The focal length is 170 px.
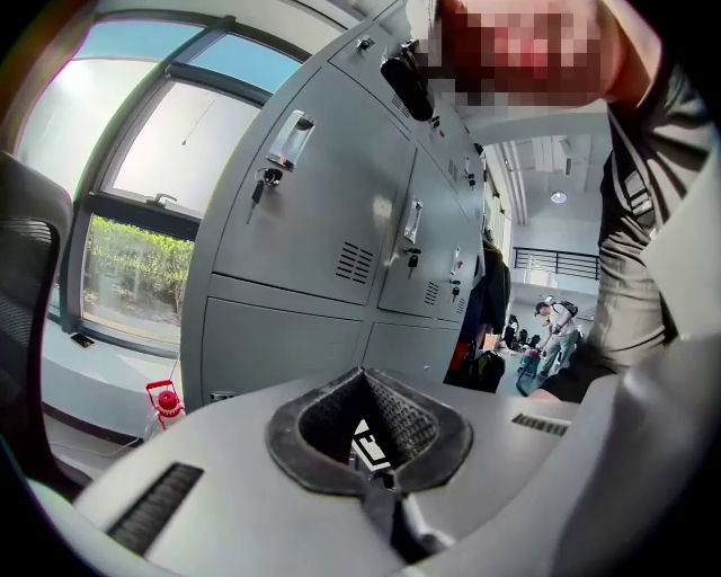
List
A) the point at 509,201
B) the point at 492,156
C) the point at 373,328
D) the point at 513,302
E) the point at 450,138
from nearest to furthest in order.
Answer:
the point at 373,328 → the point at 450,138 → the point at 492,156 → the point at 509,201 → the point at 513,302

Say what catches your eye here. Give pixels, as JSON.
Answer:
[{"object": "red-capped bottle", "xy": [163, 402]}]

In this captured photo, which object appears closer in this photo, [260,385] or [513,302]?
[260,385]

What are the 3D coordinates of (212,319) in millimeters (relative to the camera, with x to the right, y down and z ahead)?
(-192, 42, 177)

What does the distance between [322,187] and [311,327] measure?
223 mm

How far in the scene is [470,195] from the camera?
60.0cm

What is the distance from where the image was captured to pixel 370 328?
1.137ft

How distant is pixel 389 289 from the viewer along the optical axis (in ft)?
1.190

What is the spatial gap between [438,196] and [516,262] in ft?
24.551

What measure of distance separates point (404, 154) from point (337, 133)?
0.601 feet

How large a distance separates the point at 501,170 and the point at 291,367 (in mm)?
6269

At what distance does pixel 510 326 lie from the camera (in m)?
5.319

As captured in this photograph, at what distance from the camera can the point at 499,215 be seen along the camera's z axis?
442.4 cm

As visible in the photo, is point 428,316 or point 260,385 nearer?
point 260,385

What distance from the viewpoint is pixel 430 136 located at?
392mm

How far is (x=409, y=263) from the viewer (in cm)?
34.5

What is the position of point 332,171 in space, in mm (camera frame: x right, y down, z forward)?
(-46, -187, 243)

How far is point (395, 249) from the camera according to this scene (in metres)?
0.357
